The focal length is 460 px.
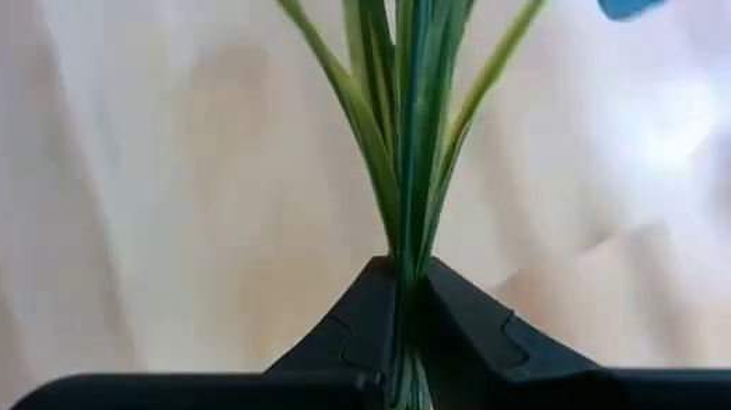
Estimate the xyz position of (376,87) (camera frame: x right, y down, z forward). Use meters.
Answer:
(0.003, -0.028, 0.109)

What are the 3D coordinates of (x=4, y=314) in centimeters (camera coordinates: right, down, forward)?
(-15.2, 4.6, 19.2)

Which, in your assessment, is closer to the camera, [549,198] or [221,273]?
[221,273]

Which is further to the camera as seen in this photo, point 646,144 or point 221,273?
point 646,144

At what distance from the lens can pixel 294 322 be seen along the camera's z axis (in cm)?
21.2

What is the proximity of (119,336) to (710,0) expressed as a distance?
37.9 centimetres

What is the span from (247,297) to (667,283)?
0.741ft

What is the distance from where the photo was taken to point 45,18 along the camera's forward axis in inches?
8.18

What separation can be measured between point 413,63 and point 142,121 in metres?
0.156

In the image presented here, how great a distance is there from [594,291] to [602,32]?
0.149 meters

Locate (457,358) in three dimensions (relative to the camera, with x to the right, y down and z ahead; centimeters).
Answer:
(1.5, 2.4, 7.2)

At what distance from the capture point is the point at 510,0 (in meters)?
0.252

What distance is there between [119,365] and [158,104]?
118mm

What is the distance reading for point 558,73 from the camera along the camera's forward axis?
0.252 meters

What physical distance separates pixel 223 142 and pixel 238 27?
58 millimetres

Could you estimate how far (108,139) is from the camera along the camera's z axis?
20.7cm

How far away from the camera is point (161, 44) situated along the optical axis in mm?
216

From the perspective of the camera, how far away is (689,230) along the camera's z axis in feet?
0.840

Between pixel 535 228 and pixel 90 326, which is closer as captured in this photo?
pixel 90 326

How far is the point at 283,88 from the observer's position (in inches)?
8.81

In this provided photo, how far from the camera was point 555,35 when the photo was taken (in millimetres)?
255
